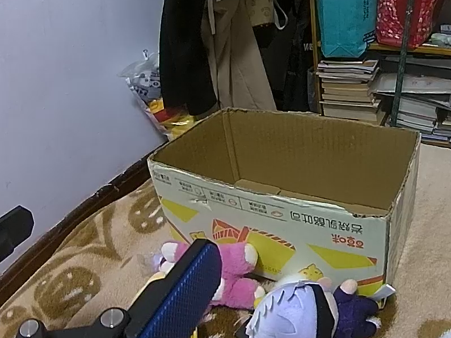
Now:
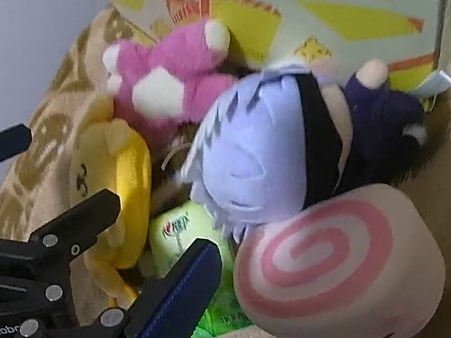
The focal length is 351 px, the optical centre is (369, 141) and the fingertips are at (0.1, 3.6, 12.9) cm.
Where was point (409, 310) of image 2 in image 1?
out of view
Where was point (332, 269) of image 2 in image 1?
out of view
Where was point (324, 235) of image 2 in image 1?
out of view
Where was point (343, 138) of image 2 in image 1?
[335, 319]
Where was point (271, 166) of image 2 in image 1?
[299, 329]
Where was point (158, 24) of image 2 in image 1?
[199, 234]
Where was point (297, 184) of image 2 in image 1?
out of view
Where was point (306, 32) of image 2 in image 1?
[309, 261]
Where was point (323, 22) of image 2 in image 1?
[321, 257]
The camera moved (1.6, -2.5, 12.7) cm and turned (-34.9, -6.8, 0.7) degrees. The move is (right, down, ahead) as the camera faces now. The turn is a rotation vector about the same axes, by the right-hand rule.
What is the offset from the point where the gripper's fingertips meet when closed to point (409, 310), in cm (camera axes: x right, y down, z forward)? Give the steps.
In image 1: out of view, so can't triangulate
Estimated depth ≈ 11.3 cm
Right of the camera ≈ 1.4 cm
Down from the camera ≈ 6.0 cm
From the fingertips = (right, down, depth) - fingertips = (1.4, 6.0, 11.3) - (0.1, 3.6, 12.9) = (1.3, 2.4, -1.6) cm
Would closing now pinch that exact spot? no
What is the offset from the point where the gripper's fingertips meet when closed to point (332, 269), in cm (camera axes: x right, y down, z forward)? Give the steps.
In image 1: out of view, so can't triangulate
Estimated depth ≈ 11.4 cm
Right of the camera ≈ -1.3 cm
Down from the camera ≈ 4.4 cm
From the fingertips = (right, down, depth) - fingertips = (-1.3, 4.4, 11.4) - (0.1, 3.6, 12.9) = (-1.4, 0.8, -1.5) cm
Would closing now pinch that exact spot? yes
